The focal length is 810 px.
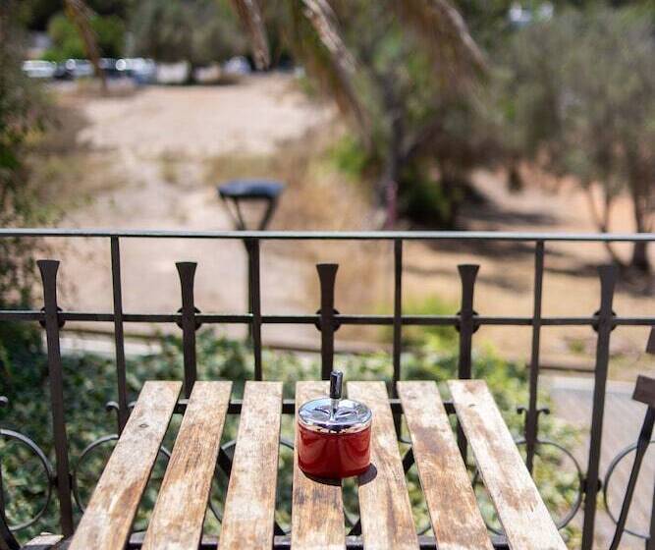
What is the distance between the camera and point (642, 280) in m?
16.4

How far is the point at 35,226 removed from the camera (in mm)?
5344

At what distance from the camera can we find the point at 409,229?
19.3 m

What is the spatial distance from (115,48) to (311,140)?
224 inches

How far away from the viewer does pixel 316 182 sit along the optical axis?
1816cm

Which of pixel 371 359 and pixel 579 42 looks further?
pixel 579 42

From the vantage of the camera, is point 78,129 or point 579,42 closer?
point 579,42

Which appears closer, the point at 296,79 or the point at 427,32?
the point at 427,32

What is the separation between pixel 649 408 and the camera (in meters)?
2.22

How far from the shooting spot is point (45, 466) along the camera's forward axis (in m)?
2.40

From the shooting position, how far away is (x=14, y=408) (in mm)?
3912

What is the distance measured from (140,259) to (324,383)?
40.0ft

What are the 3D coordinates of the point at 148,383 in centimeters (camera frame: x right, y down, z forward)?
(-51, 31, 233)

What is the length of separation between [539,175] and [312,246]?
1025 cm

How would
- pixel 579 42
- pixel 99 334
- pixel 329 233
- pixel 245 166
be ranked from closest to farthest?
pixel 329 233 → pixel 99 334 → pixel 579 42 → pixel 245 166

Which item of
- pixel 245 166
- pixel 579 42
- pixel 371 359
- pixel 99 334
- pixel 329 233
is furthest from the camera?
pixel 245 166

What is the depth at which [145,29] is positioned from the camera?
78.0 ft

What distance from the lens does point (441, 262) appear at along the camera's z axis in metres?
16.8

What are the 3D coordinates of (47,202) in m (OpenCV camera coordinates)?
(-2.13, -0.55, 6.18)

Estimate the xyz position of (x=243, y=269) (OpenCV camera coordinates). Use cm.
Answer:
(-145, -9, 1398)

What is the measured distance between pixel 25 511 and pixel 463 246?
1654cm

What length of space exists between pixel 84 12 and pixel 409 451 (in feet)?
14.9

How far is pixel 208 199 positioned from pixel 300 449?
17.6m
